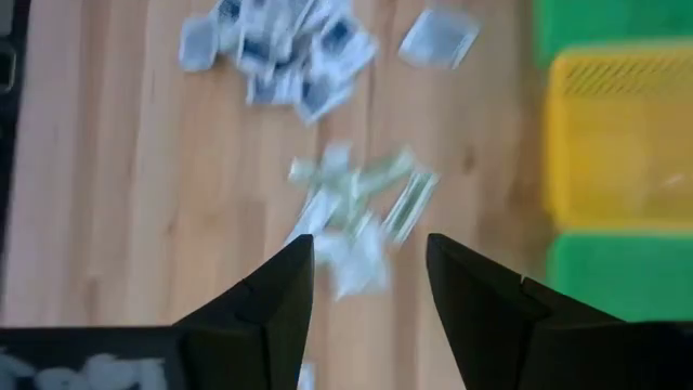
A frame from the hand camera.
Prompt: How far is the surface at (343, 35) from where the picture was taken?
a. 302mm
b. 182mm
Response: a.

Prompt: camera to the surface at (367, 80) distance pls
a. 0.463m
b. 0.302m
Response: b.

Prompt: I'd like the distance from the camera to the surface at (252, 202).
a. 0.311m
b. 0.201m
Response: a.

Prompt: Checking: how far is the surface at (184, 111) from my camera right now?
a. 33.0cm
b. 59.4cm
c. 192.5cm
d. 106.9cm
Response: a.

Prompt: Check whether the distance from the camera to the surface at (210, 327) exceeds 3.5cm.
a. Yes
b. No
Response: a.

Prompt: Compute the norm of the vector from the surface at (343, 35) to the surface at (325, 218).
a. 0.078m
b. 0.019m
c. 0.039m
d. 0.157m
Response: d.

